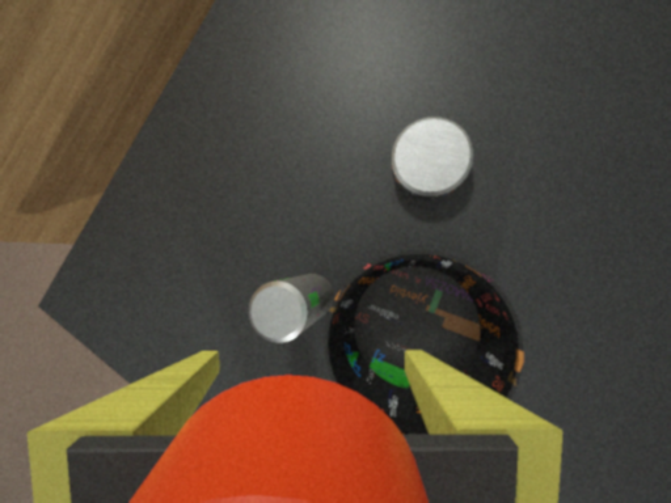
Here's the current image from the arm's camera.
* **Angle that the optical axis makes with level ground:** 80°
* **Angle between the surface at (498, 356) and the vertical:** 9°
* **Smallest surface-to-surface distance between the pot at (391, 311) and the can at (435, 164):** 6.3cm
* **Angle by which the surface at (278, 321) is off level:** 0°
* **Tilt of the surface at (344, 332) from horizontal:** 76°
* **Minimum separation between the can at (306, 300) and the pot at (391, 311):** 1.1cm
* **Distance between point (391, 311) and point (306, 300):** 14.3cm
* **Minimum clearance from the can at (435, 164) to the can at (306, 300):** 13.8cm
